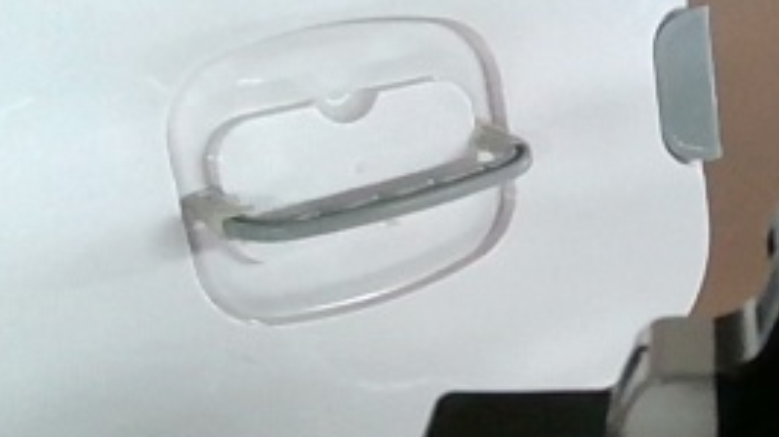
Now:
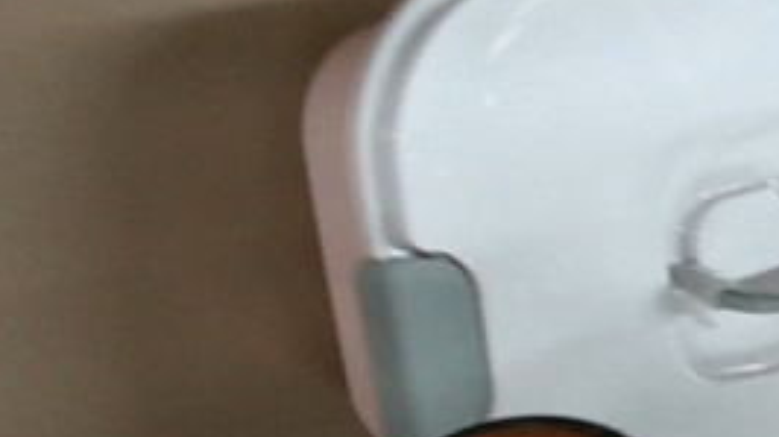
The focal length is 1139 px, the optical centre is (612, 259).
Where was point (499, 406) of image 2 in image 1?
out of view
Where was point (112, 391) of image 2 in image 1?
out of view
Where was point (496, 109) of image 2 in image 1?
out of view
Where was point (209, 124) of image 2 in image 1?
out of view
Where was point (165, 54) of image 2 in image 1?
out of view
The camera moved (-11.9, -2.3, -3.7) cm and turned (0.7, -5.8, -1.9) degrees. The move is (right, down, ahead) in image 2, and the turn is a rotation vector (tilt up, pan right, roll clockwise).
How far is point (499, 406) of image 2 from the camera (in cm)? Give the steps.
In image 1: out of view, so can't triangulate
Depth ≈ 37.6 cm
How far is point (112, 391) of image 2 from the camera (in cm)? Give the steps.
In image 1: out of view, so can't triangulate
Depth ≈ 45.7 cm
